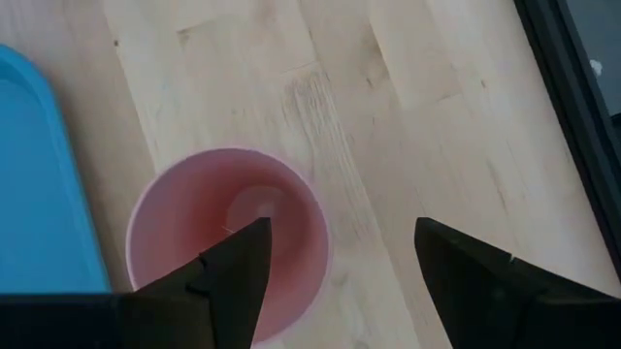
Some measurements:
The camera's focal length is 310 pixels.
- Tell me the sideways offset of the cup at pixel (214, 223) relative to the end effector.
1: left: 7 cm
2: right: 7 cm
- 1
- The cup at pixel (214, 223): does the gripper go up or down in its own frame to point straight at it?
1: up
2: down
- 2
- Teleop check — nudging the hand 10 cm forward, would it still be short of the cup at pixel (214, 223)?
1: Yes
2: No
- 2
